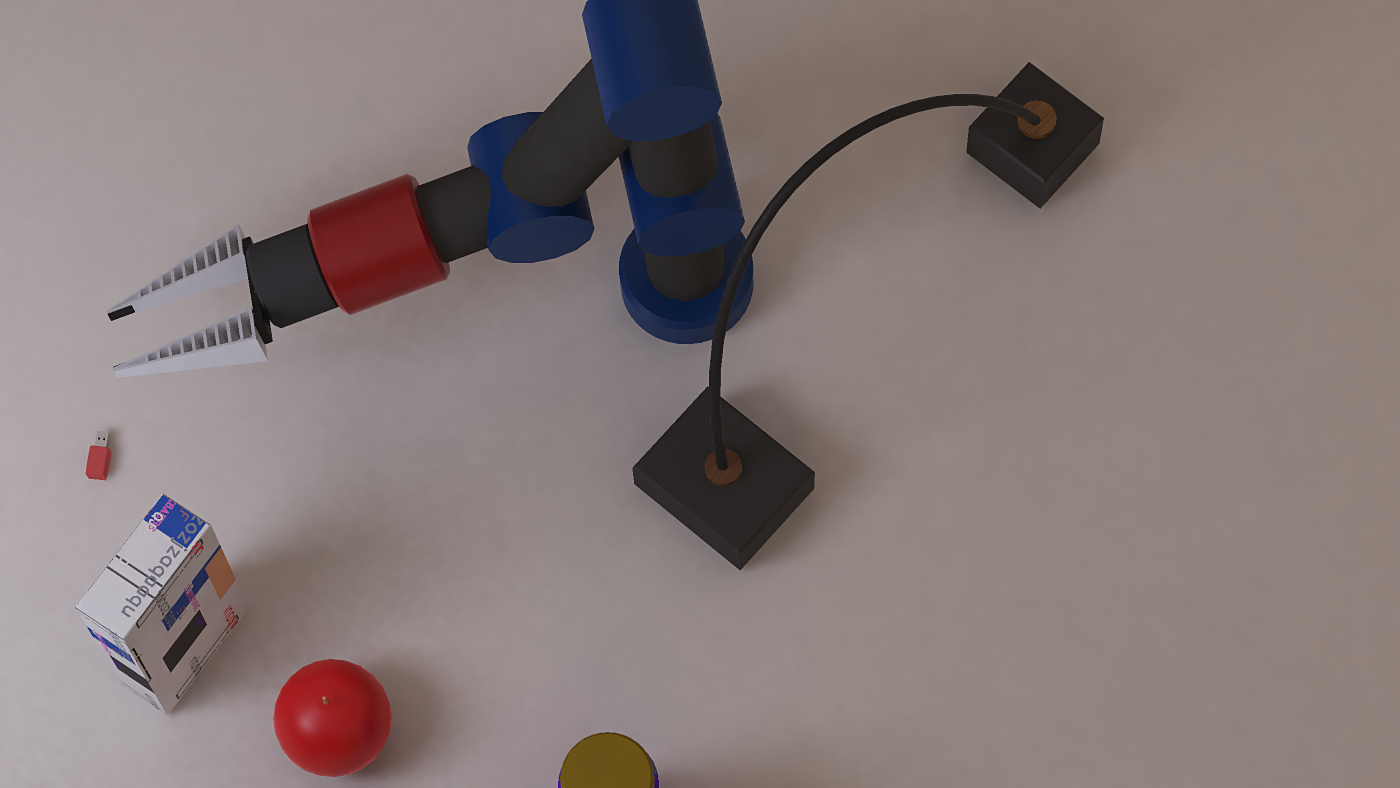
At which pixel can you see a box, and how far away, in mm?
(163, 604), 2324 mm

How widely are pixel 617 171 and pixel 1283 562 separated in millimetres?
535

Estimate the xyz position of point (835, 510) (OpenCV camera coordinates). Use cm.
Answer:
(9.1, 7.9, 249.4)

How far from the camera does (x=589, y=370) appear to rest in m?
2.535

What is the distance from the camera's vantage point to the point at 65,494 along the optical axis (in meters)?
2.513

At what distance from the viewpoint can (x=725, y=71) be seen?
2614 millimetres

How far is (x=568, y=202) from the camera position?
2.385m

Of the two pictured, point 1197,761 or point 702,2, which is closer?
point 1197,761

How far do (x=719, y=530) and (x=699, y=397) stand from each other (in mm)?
96

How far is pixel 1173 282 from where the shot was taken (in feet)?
8.358

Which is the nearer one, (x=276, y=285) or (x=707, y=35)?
(x=276, y=285)

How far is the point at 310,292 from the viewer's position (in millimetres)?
2410

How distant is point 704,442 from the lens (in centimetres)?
247.5

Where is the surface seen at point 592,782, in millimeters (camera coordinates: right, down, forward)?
(-67, 243, 2307)

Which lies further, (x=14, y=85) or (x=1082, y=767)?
(x=14, y=85)

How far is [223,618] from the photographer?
8.021 feet

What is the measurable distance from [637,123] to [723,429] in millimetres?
329

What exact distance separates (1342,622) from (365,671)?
2.125 feet
